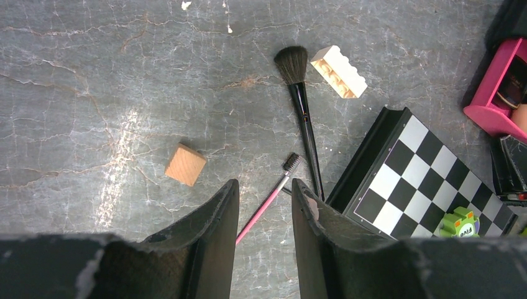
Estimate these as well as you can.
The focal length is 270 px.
If the wooden block located at column 187, row 162 and the black brush located at column 291, row 56 were both pushed leftward across the camera's view, which of the wooden block located at column 187, row 162 or the black brush located at column 291, row 56 would be in the lead? the wooden block
In the image, which direction should the wooden block located at column 187, row 162 be nudged to increase its distance from the black brush located at column 291, row 56, left or right? left
Viewing this photo on a small screen that starts at the top and scrolls down, which of the black brush located at column 291, row 56 or the wooden block located at column 187, row 162 comes into view last? the wooden block
